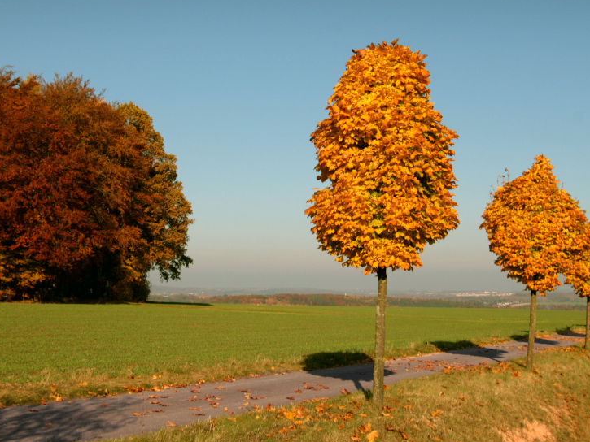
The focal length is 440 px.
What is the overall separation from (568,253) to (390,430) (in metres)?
10.4

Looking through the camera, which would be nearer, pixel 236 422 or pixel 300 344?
pixel 236 422

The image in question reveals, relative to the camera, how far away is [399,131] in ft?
29.4

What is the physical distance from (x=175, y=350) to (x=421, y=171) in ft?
42.3

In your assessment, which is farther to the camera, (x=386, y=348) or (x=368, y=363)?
(x=386, y=348)

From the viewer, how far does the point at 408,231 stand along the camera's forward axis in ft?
29.3

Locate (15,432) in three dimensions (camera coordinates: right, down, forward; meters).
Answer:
(-4.46, 3.38, 7.10)

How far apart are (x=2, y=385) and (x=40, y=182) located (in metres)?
26.1

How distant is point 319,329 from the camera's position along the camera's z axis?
3106cm

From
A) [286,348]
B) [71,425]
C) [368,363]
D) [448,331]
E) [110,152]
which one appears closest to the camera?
[71,425]

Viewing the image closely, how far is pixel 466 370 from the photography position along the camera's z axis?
48.5 feet

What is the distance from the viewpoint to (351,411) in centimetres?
875

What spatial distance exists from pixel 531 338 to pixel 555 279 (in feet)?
7.29

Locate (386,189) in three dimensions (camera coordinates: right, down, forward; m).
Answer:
(1.86, -0.64, 8.86)

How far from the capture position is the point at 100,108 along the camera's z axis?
40.1 metres

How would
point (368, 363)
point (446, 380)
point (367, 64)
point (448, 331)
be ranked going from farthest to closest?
point (448, 331) → point (368, 363) → point (446, 380) → point (367, 64)

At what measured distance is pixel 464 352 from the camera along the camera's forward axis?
68.7 ft

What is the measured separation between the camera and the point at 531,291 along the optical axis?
15.2 meters

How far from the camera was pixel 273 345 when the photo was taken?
2061 centimetres

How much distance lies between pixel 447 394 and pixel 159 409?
673 centimetres

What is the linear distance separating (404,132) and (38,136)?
3296cm

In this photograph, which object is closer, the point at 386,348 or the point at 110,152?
the point at 386,348

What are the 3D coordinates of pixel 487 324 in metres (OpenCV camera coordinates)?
(19.81, 10.69, 44.62)
